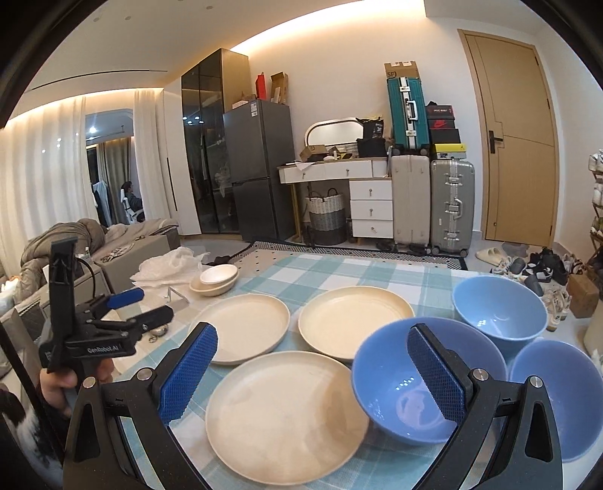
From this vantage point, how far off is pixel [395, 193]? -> Estimated at 1.830m.
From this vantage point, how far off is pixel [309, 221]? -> Estimated at 2.386m.
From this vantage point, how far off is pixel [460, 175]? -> Estimated at 1.488m.
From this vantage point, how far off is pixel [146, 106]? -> Estimated at 2.332m.
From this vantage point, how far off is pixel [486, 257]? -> Estimated at 1.602m.
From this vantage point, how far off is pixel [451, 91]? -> Estimated at 1.616m.
